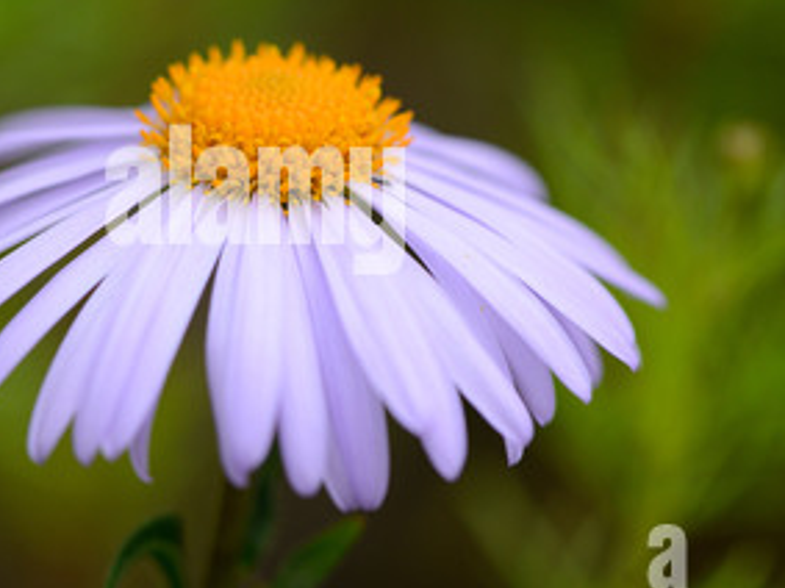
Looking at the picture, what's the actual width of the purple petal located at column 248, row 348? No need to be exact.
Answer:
4 millimeters
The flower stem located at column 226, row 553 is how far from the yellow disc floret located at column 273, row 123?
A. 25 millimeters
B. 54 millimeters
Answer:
A
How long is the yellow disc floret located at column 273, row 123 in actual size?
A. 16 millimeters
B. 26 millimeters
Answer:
A
